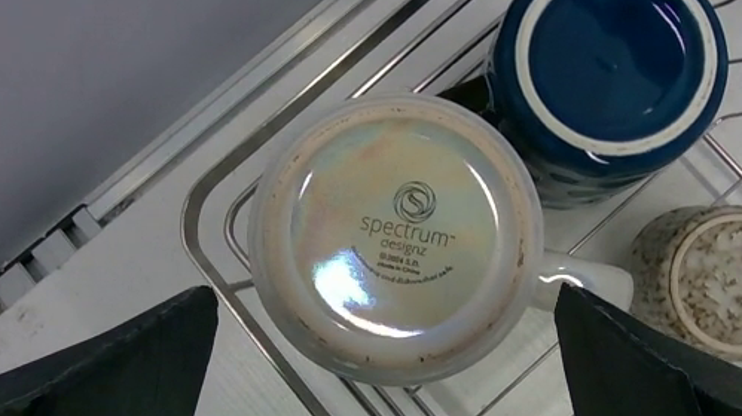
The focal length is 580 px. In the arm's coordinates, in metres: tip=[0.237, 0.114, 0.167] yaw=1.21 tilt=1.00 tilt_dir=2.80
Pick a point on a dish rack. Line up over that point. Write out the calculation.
Dish rack: pixel (211, 245)
Where the gripper would land: (383, 330)
Error right in the picture ≈ -0.101 m
Error up in the picture ≈ 0.044 m
Picture right, in the arm's axes = (cos(yaw), sin(yaw)) = (cos(1.21), sin(1.21)) = (0.353, 0.936)
Picture up, in the arm's axes = (-sin(yaw), cos(yaw)) = (-0.936, 0.353)
Move = error right × picture right + error up × picture up = -0.101 × (0.353, 0.936) + 0.044 × (-0.936, 0.353) = (-0.077, -0.079) m
Target = tip + move = (0.237, 0.114) + (-0.077, -0.079) = (0.160, 0.035) m
Distance to move = √((-0.077)² + (-0.079)²) = 0.110 m
Lined up before moving (within 0.02 m)? 0.110 ≥ 0.02, so no
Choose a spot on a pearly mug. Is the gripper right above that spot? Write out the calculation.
Pearly mug: pixel (393, 238)
Where the gripper would land: (383, 330)
Error right in the picture ≈ 0.003 m
Error up in the picture ≈ 0.027 m
Picture right, in the arm's axes = (cos(yaw), sin(yaw)) = (cos(1.21), sin(1.21)) = (0.353, 0.936)
Picture up, in the arm's axes = (-sin(yaw), cos(yaw)) = (-0.936, 0.353)
Move = error right × picture right + error up × picture up = 0.003 × (0.353, 0.936) + 0.027 × (-0.936, 0.353) = (-0.024, 0.012) m
Target = tip + move = (0.237, 0.114) + (-0.024, 0.012) = (0.213, 0.126) m
Distance to move = √((-0.024)² + 0.012²) = 0.027 m
Lined up (within 0.02 m)? 0.027 ≥ 0.02, so no
